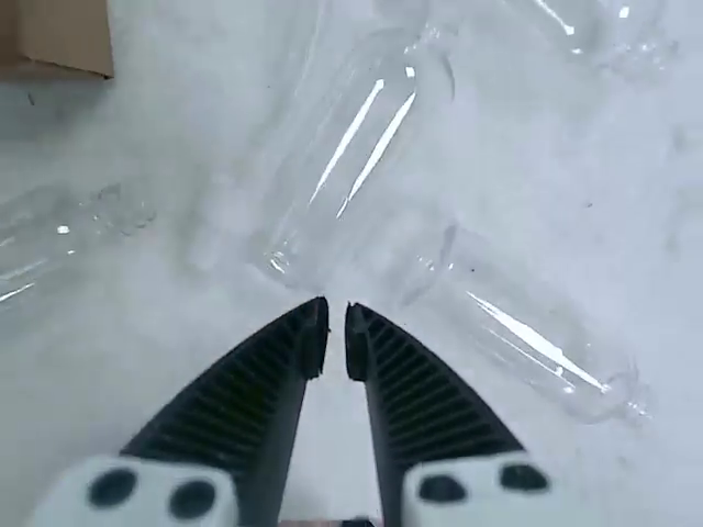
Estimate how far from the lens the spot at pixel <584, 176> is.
Roughly 8.0 inches from the viewpoint.
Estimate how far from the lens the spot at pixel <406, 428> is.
Roughly 3.6 inches from the viewpoint.
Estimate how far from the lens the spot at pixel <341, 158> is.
Roughly 8.0 inches from the viewpoint.
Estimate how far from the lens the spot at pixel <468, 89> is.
Roughly 7.7 inches from the viewpoint.
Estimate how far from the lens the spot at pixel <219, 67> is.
Roughly 7.7 inches from the viewpoint.
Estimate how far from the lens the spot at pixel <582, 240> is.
Roughly 8.2 inches from the viewpoint.
